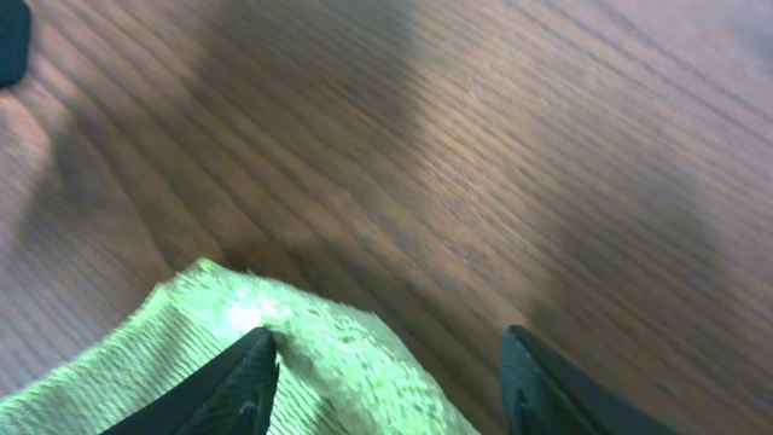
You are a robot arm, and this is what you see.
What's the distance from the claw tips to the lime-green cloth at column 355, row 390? Distance is 1.6 centimeters.
